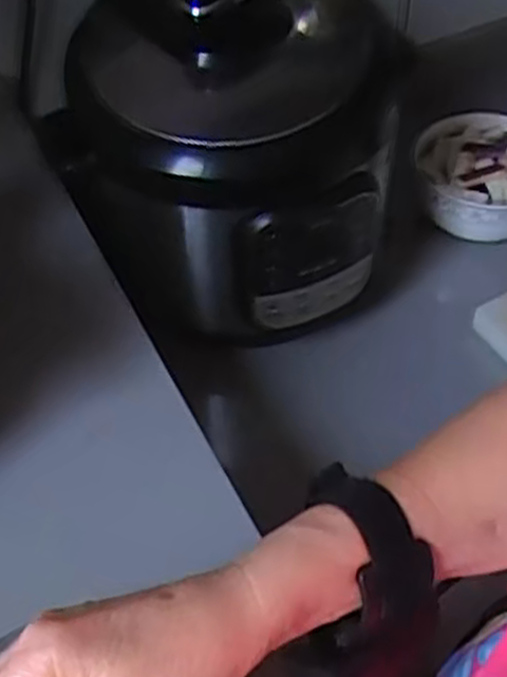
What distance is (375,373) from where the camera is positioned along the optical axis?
2.488 feet

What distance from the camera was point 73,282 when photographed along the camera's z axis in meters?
0.640

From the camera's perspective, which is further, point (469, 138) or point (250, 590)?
point (469, 138)

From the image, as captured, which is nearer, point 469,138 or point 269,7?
point 269,7

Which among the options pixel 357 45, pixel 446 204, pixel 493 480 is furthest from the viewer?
pixel 446 204

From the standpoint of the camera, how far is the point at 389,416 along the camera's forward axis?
76.5 centimetres

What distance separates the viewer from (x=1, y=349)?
27.38 inches

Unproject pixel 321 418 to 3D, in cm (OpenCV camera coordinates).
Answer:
(6.5, 7.7, 76.8)

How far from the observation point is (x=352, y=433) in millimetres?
770

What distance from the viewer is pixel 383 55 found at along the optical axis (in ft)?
2.472

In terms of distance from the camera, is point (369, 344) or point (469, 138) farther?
point (469, 138)

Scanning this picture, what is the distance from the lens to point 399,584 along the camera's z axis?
13.01 inches

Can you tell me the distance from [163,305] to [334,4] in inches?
11.20

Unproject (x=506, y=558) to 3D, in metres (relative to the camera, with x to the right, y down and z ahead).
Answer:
(0.113, 0.098, 0.357)

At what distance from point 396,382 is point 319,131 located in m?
0.261

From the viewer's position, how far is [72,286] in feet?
2.099

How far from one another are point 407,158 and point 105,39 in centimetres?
33.2

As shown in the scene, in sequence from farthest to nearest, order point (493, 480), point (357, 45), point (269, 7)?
point (357, 45) → point (269, 7) → point (493, 480)

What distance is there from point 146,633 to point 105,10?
53.4cm

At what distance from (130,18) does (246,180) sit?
0.558ft

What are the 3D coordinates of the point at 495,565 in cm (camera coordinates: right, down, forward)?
(10.8, 10.1, 35.7)

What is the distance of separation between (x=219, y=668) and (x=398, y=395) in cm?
50.7

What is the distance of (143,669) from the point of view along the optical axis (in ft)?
0.888
